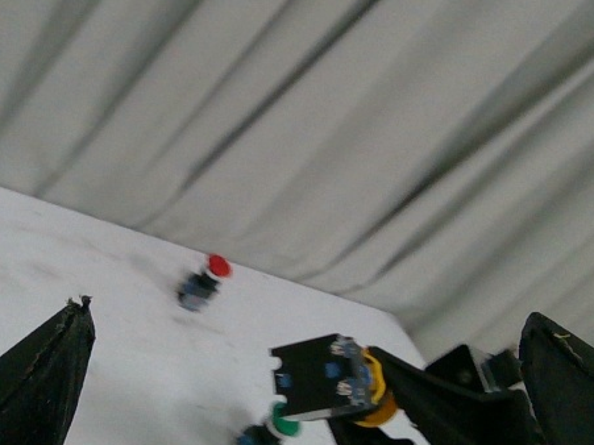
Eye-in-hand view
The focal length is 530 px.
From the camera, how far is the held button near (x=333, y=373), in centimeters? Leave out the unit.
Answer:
24.2
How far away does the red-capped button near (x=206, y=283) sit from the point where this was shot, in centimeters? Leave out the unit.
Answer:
67.0
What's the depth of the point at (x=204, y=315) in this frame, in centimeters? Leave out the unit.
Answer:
69.9
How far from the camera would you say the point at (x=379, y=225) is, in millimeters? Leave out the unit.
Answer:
885
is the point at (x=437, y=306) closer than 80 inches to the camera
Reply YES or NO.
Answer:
YES
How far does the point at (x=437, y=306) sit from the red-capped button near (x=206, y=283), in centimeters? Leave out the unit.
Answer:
60.5
